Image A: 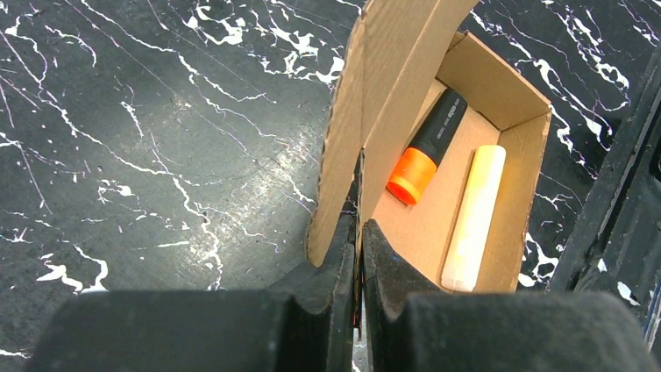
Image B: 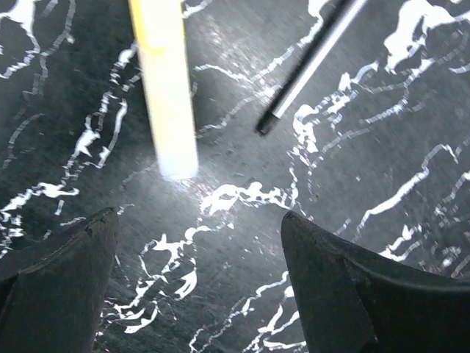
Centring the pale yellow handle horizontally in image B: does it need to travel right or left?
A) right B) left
A
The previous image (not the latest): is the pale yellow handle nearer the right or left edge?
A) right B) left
A
